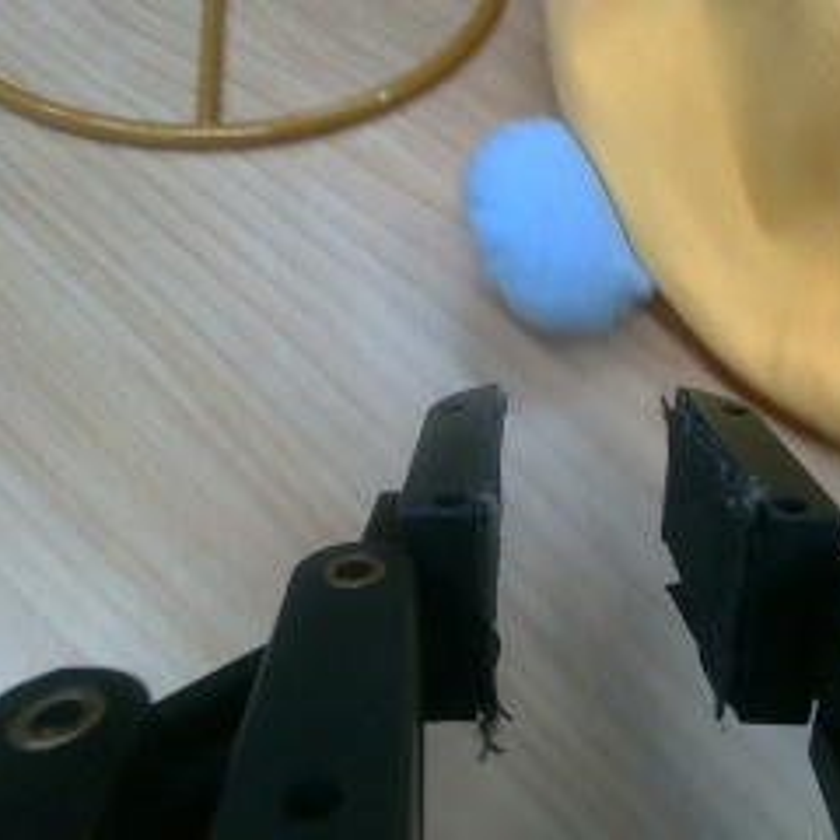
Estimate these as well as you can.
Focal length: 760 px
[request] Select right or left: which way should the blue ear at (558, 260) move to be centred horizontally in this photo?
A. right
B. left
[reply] B
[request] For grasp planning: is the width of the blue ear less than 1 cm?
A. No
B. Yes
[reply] A
